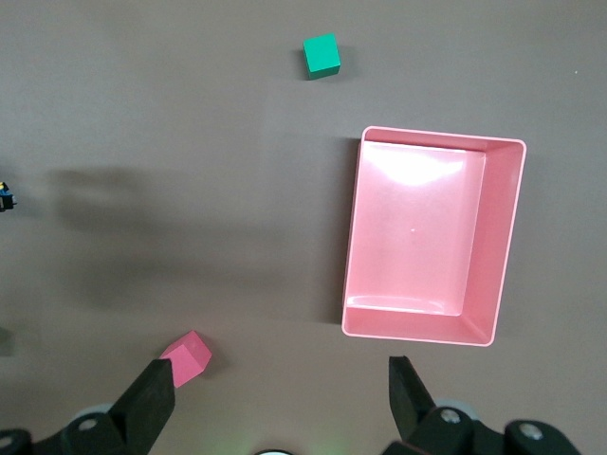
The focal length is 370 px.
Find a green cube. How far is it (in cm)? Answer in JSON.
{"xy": [321, 52], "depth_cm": 56.5}
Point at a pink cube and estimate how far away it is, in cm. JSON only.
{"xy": [188, 354], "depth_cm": 62.5}
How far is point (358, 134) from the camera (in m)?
0.628
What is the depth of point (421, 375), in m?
0.692
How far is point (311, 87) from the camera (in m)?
0.617
